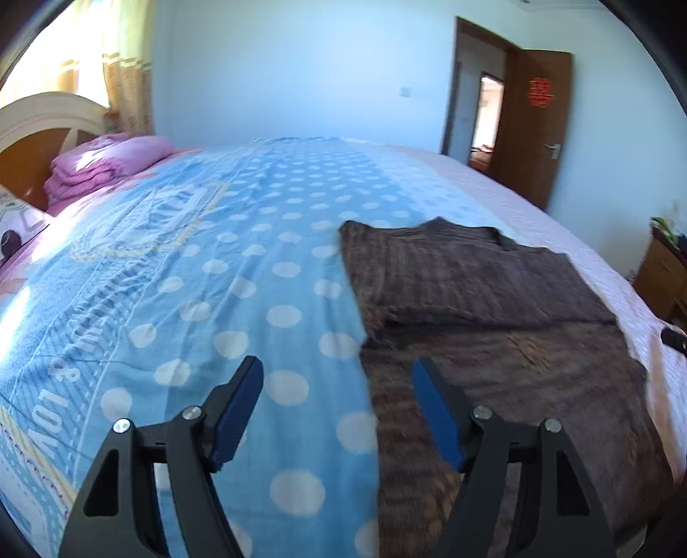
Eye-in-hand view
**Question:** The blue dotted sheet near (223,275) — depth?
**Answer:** 26cm

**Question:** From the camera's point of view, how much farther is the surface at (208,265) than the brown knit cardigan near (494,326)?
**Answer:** 6cm

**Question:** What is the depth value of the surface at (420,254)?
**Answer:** 31cm

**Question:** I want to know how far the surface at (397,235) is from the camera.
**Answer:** 35cm

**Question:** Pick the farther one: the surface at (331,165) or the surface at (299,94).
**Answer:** the surface at (299,94)

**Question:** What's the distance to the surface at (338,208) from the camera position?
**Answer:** 42cm

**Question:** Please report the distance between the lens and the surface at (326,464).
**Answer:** 13cm

